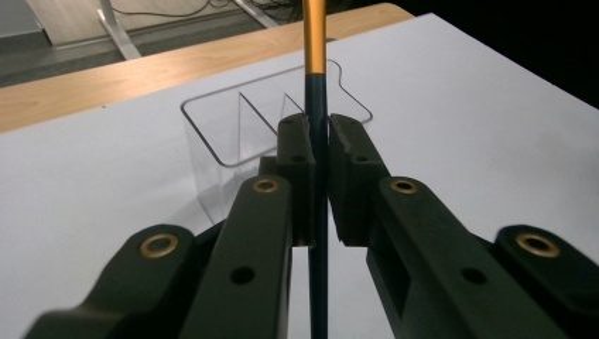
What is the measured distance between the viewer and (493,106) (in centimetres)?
43.0

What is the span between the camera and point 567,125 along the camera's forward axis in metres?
0.431

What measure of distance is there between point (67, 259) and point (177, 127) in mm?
150

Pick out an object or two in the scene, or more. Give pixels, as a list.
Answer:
- thin pen-like stick (315, 43)
- clear plastic organizer (214, 134)

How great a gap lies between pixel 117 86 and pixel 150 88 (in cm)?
3.7

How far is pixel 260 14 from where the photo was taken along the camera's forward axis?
182.5 centimetres

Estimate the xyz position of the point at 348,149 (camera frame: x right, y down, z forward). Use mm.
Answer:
(15, -6, 92)

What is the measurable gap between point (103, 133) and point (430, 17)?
0.587 m

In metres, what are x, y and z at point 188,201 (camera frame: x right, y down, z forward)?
(-0.095, 0.027, 0.263)

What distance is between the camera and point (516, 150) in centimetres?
37.7

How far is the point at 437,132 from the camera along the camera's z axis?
1.234 ft

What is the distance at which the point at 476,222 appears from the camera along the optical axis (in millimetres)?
296

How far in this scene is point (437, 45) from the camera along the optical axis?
1.698 ft

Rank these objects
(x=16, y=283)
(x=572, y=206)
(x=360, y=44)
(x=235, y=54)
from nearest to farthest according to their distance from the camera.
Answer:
(x=16, y=283) → (x=572, y=206) → (x=235, y=54) → (x=360, y=44)

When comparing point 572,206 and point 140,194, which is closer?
point 140,194

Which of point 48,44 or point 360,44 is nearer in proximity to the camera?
point 360,44

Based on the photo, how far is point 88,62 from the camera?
4.461 ft

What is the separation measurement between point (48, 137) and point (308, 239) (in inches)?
12.05
